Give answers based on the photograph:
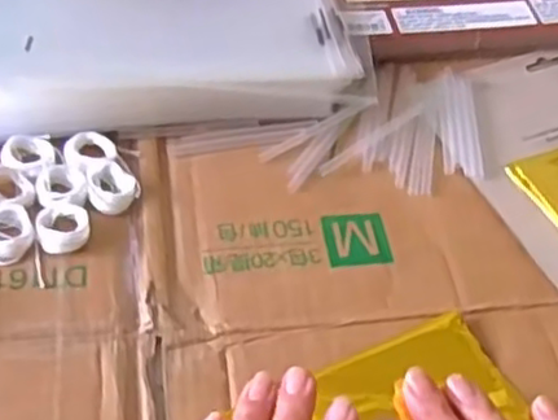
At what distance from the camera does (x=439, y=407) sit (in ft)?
1.217

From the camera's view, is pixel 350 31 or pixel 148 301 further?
pixel 350 31

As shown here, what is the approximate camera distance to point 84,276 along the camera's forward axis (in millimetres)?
415

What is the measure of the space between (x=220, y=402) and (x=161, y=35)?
22.1cm

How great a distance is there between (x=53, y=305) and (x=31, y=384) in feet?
0.140

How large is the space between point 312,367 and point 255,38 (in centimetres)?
20.6

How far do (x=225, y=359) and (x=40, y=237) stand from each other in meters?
0.116

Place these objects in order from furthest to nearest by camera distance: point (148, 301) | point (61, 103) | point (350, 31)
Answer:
point (350, 31), point (61, 103), point (148, 301)

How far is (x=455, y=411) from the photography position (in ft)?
1.229

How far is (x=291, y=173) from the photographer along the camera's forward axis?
462 millimetres

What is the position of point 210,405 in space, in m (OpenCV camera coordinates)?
(-0.031, 0.088, 0.378)

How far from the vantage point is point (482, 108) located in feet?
1.636

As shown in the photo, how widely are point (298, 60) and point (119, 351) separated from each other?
19.9 centimetres

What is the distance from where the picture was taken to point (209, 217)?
442mm

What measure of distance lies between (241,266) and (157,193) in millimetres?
66

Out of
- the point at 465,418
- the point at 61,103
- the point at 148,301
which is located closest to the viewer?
the point at 465,418

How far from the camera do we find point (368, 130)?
0.488 m

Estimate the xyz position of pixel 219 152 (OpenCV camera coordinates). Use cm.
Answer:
(-3.4, -3.3, 46.8)

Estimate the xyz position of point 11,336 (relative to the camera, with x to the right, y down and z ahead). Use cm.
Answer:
(-12.7, 6.0, 39.0)

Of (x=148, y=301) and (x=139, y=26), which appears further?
(x=139, y=26)

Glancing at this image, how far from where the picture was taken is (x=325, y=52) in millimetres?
488

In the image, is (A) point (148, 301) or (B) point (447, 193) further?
(B) point (447, 193)

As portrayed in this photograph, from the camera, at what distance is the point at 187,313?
15.97 inches
